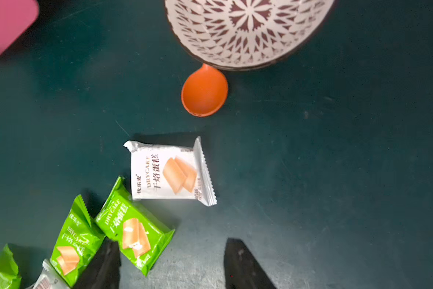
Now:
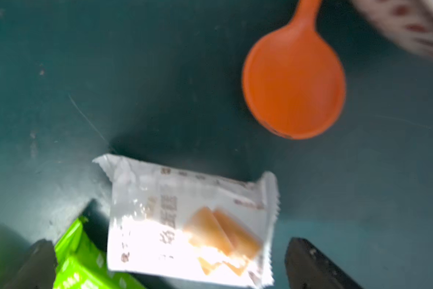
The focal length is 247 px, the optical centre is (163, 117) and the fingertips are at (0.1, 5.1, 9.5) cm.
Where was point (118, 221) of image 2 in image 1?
[134, 172]
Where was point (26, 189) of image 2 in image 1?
[98, 168]
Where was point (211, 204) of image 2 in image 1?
[173, 155]
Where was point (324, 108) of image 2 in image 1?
[217, 100]
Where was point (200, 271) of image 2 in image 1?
[173, 193]
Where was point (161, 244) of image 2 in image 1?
[154, 181]
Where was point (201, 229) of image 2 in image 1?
[170, 169]
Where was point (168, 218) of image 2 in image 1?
[156, 166]
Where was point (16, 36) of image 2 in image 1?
[93, 97]
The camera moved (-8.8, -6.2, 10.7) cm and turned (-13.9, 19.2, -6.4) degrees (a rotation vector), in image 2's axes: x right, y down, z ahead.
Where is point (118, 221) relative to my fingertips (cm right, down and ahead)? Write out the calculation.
In image 1: (134, 172)
Lens distortion: small
Corrected for the turn = (134, 172) rotated by (13.9, -19.2, 6.4) degrees = (41, 104)
Disparity in y = 104 − 221 = -117 px
Pixels from centre = 104 − 117 = -13 px
Depth = (focal length × move down − pixels from centre × move ahead) ÷ disparity = (247 × (-6.2) − (-13) × 10.7) ÷ (-117) = (-1531.4 − (-139.1)) ÷ (-117) = -1392.3 ÷ (-117) = 11.9 cm
Right of the camera ≈ -2.2 cm
Down from the camera ≈ 4.7 cm
Offset = (right, down, depth) − fingertips = (-2.2, 4.7, 11.9) − (0.1, 5.1, 9.5) = (-2.3, -0.4, 2.4) cm
Between the fingers? no
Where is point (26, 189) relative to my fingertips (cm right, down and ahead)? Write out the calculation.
In image 1: (98, 168)
Lens distortion: small
Corrected for the turn = (98, 168) rotated by (13.9, -19.2, 6.4) degrees = (-4, 96)
Disparity in y = 96 − 189 = -93 px
Pixels from centre = 96 − 117 = -21 px
Depth = (focal length × move down − pixels from centre × move ahead) ÷ disparity = (247 × (-6.2) − (-21) × 10.7) ÷ (-93) = (-1531.4 − (-224.7)) ÷ (-93) = -1306.7 ÷ (-93) = 14.1 cm
Right of the camera ≈ -7.9 cm
Down from the camera ≈ 3.8 cm
Offset = (right, down, depth) − fingertips = (-7.9, 3.8, 14.1) − (0.1, 5.1, 9.5) = (-8.0, -1.3, 4.6) cm
Between the fingers? no
